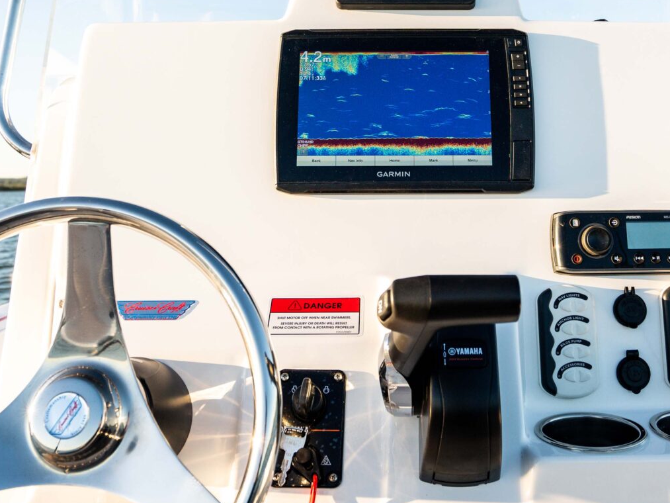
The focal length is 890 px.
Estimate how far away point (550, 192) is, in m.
1.03
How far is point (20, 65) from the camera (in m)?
1.17
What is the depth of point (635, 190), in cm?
103.3
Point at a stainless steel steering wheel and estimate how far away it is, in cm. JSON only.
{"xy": [53, 441], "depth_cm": 70.3}
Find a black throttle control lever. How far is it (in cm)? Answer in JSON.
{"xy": [453, 368], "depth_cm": 85.4}
